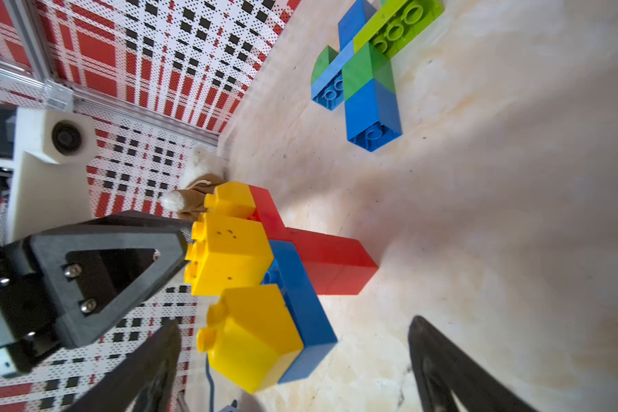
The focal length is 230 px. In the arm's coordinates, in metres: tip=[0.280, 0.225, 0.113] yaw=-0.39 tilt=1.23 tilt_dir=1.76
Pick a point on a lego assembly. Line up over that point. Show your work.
Lego assembly: at (289, 283)
Going straight down, the gripper lands at: (291, 335)
Gap right in the image ≈ -0.018 m
Gap up in the image ≈ 0.022 m
Image right, in the arm's axes = (cos(yaw), sin(yaw)) = (cos(-0.39), sin(-0.39)) = (0.925, -0.380)
Image up, in the arm's axes = (-sin(yaw), cos(yaw)) = (0.380, 0.925)
Move = gap right × image right + gap up × image up = -0.018 × (0.925, -0.380) + 0.022 × (0.380, 0.925) = (-0.008, 0.027) m
Target = tip + move = (0.280, 0.225) + (-0.008, 0.027) = (0.272, 0.252) m
Distance to move = √((-0.008)² + 0.027²) = 0.028 m
Lined up before moving (within 0.02 m)? 0.028 ≥ 0.02, so no
